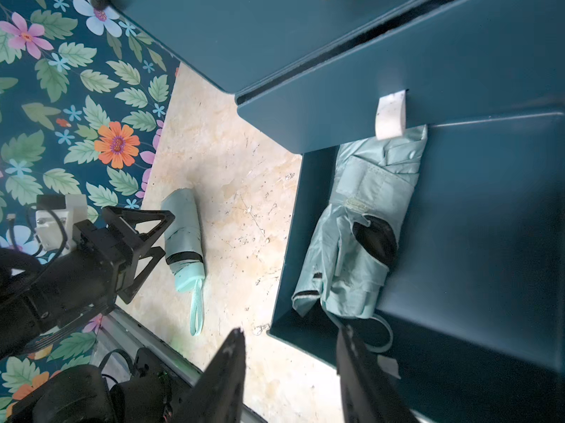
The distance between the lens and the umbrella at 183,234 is 0.369 metres.
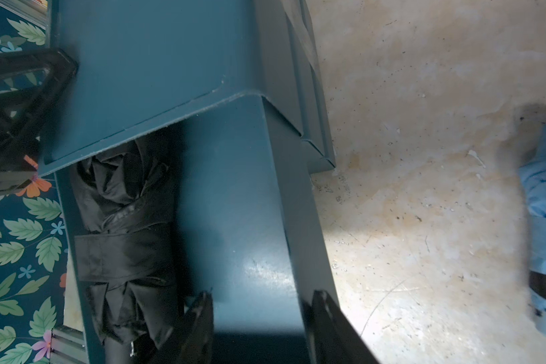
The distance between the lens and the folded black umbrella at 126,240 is 0.146 metres.
